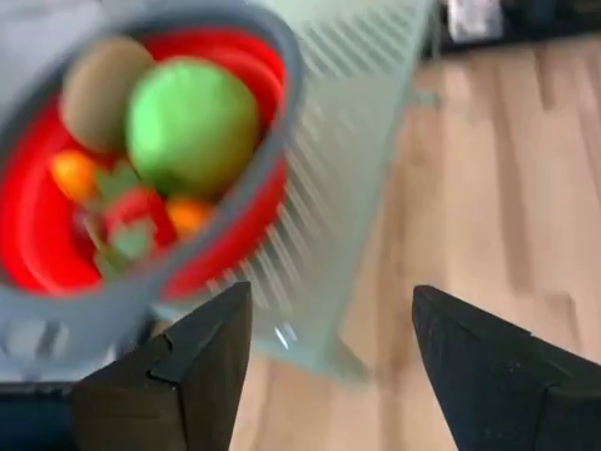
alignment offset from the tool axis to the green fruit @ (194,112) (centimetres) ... left: 6.3 and up: 4.1
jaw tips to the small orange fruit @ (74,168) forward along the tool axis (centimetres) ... 14.3
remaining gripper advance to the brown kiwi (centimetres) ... 15.5
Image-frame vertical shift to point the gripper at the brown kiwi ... up
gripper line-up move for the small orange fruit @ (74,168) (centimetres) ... left: 14.4 and up: 0.7
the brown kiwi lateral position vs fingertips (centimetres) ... left: 12.5
